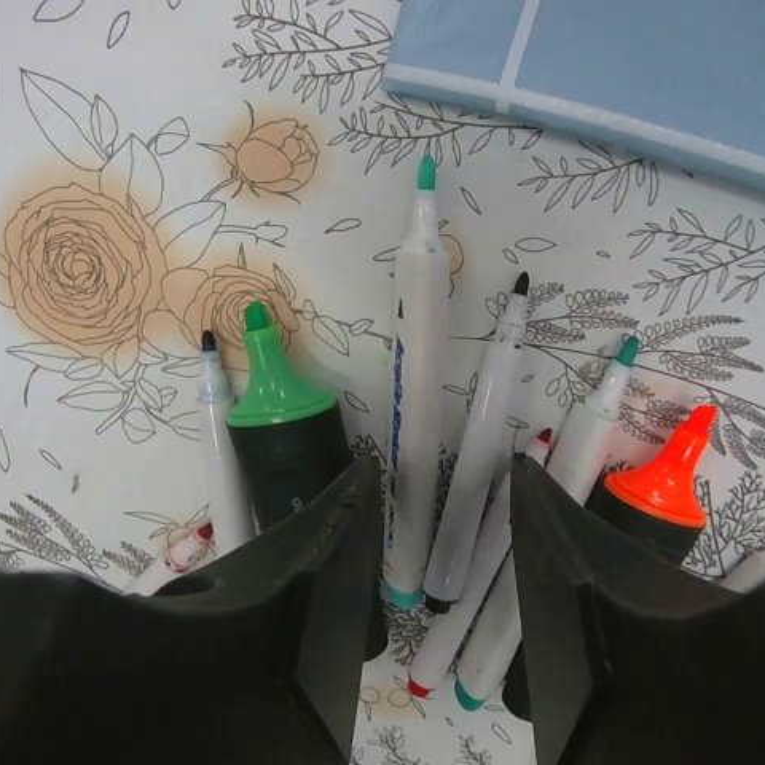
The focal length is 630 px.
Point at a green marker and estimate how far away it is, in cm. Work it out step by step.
Pixel: (286, 429)
Endpoints: (229, 425), (331, 393)
Span in the image = √((331 − 229)² + (425 − 393)²) = 107 px
True span ≈ 2.5 cm
Distance from the camera = focal length × true span / span in the image = 630 × 2.5 / 107 = 14.7 cm
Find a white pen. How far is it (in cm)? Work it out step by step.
Pixel: (485, 426)
Endpoints: (436, 610), (526, 275)
Span in the image = √((526 − 436)² + (610 − 275)²) = 347 px
True span ≈ 9.0 cm
Distance from the camera = focal length × true span / span in the image = 630 × 9.0 / 347 = 16.3 cm
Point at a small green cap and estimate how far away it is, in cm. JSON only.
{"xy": [627, 357], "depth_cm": 15.2}
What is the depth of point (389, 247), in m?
0.149
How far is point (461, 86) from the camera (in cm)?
12.7
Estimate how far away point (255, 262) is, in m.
0.151
